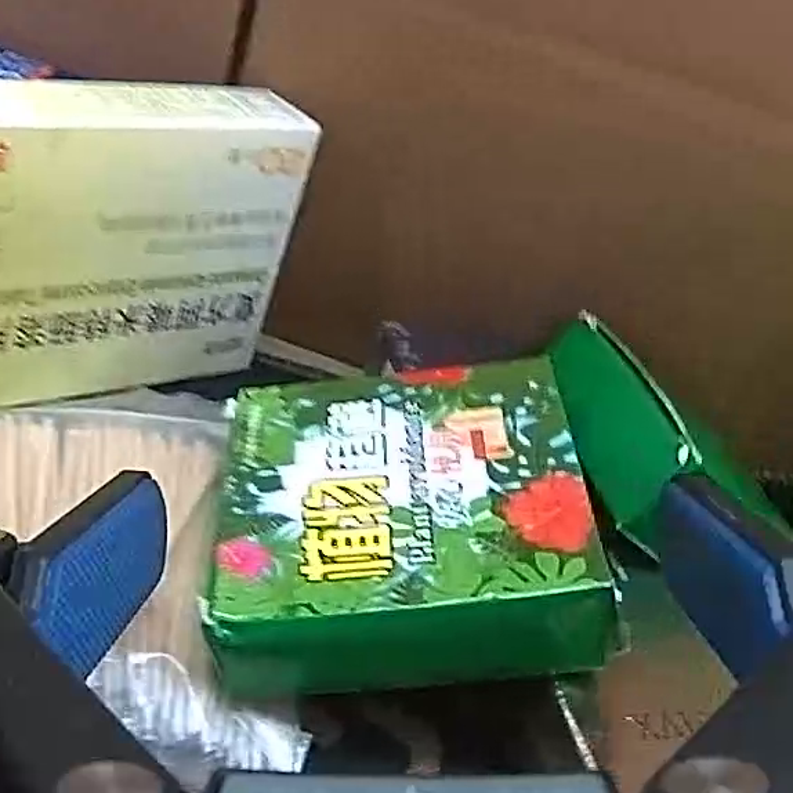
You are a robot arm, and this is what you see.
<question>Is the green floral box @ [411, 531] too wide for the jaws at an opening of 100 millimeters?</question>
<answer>no</answer>
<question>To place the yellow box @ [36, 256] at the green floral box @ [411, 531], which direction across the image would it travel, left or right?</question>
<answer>right</answer>
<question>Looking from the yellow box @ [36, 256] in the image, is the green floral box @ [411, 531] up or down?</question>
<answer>down</answer>
